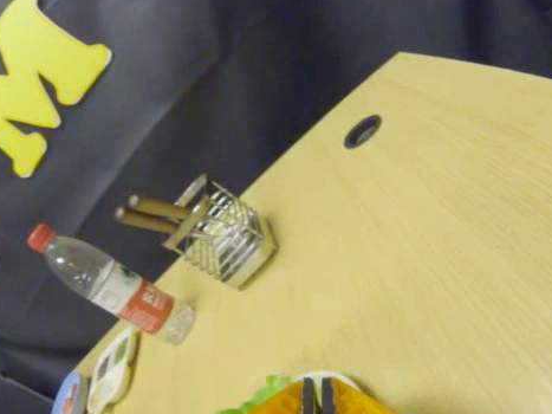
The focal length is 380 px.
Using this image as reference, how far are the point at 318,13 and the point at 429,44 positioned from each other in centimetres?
23.0

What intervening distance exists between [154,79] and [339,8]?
1.268 ft

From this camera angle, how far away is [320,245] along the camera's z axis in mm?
364

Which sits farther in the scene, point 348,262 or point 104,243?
point 104,243

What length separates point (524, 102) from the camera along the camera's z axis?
27.0 cm

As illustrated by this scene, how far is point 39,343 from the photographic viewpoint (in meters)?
0.886

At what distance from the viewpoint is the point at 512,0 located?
0.528 m

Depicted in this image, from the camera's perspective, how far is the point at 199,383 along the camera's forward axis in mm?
357

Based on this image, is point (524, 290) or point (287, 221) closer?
point (524, 290)

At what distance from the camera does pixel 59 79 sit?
0.651 m

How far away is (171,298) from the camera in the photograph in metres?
0.461

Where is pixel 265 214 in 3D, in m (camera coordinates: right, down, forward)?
(-0.015, 0.012, 0.520)

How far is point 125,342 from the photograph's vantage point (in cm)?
58.2

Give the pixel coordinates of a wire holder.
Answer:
(223, 233)

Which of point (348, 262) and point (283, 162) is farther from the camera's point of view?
point (283, 162)

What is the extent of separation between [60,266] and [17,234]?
1.781 feet

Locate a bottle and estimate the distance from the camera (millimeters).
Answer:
(110,284), 406 millimeters

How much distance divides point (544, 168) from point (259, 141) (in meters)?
0.585

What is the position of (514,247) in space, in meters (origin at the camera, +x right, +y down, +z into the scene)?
(0.143, 0.028, 0.196)
